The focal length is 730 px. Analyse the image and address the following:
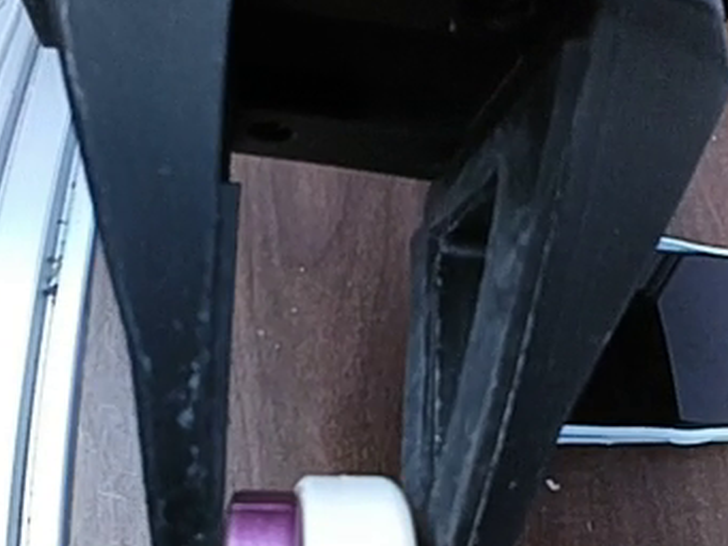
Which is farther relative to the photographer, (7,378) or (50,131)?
(50,131)

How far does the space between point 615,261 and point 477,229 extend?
3.7cm

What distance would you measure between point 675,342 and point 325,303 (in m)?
0.13

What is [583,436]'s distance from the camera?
8.93 inches

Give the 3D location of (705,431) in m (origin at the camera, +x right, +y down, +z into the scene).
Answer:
(0.119, 0.052, 0.227)

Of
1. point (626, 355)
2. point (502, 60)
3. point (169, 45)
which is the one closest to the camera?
point (169, 45)

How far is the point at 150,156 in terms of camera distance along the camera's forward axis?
65 millimetres

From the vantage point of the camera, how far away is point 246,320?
0.795 ft

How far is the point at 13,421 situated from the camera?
0.698 ft

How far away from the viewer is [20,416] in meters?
0.21

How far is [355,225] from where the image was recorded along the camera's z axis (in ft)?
0.87

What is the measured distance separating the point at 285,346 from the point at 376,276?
0.04 meters

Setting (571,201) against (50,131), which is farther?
(50,131)

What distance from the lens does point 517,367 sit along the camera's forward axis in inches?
2.92

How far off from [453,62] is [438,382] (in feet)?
0.15

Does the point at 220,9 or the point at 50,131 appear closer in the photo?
the point at 220,9

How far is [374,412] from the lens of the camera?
0.756 ft

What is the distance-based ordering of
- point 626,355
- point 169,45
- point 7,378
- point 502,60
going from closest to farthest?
point 169,45
point 502,60
point 7,378
point 626,355

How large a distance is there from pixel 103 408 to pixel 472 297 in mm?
154

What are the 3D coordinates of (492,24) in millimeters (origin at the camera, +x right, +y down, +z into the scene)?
(15, -29, 82)

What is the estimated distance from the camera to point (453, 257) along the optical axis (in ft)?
0.37

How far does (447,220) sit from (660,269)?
6.99 inches

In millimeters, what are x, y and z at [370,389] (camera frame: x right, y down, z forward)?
(2, 38, 235)
